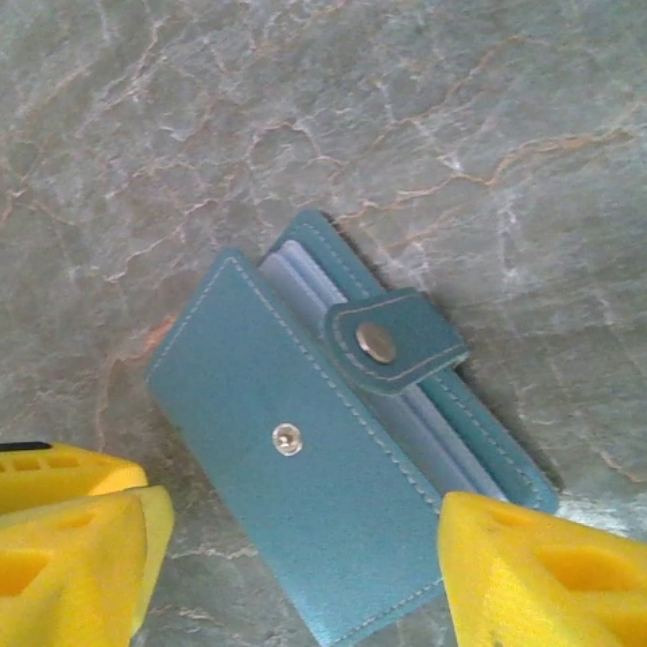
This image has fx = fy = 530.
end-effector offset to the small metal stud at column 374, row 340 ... right by 1.6 cm / up by 2.4 cm / forward by 2.3 cm
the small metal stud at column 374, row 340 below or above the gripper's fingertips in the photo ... above
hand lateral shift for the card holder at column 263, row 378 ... left by 0.7 cm
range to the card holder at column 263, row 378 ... 15.0 cm
